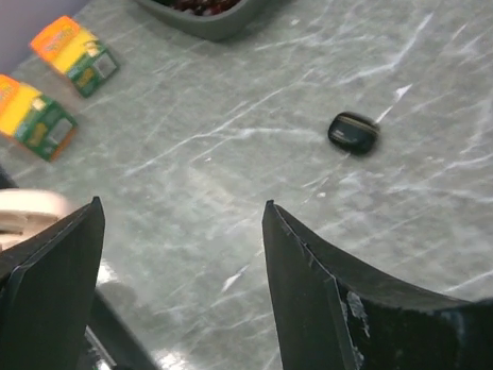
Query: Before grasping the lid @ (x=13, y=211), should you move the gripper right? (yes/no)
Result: no
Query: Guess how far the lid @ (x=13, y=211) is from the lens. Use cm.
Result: The range from the camera to the lid @ (x=13, y=211) is 18 centimeters.
